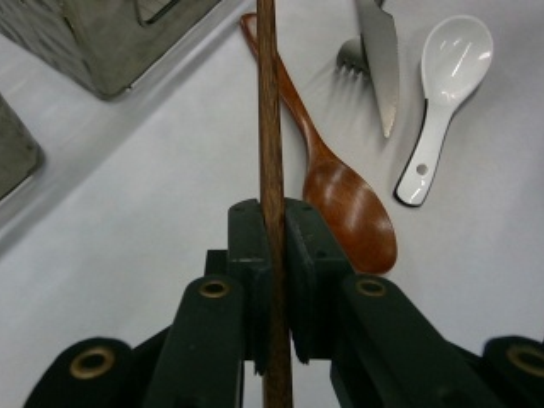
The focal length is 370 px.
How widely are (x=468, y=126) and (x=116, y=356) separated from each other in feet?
0.818

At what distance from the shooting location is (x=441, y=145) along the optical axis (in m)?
0.222

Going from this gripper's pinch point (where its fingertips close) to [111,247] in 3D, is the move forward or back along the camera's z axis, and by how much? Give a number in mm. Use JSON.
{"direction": "forward", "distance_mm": 65}

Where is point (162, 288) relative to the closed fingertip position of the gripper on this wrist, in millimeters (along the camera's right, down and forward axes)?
(-53, 34, 63)

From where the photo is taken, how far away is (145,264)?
17.9 centimetres

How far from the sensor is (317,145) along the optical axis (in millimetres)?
205

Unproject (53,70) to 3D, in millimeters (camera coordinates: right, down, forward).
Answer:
(-132, -81, 211)

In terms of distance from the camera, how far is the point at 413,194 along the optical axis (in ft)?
0.704

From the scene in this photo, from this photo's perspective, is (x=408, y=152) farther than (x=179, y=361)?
Yes

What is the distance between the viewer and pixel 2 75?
204mm

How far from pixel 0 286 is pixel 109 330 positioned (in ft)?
0.186

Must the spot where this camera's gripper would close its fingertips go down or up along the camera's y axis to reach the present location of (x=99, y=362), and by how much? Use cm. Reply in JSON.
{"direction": "down", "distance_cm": 1.7}

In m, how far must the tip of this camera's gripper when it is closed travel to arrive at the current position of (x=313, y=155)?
0.098

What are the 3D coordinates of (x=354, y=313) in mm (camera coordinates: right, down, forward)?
(14, 19, 65)

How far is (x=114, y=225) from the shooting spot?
0.184m

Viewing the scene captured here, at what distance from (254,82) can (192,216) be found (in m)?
0.096

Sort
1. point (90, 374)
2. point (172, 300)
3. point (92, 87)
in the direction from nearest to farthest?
point (90, 374) → point (172, 300) → point (92, 87)

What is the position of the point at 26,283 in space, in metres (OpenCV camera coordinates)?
(-0.118, 0.038, 0.166)

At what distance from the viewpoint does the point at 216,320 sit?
0.062 meters

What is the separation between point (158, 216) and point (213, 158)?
45mm

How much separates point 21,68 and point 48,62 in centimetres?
1.8

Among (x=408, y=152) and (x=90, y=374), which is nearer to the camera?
(x=90, y=374)

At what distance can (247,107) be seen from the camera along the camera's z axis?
0.730 feet

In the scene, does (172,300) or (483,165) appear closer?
(172,300)

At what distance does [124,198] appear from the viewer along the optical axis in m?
0.190

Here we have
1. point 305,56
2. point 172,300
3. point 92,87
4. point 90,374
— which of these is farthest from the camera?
point 305,56

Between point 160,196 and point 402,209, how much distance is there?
5.26 inches
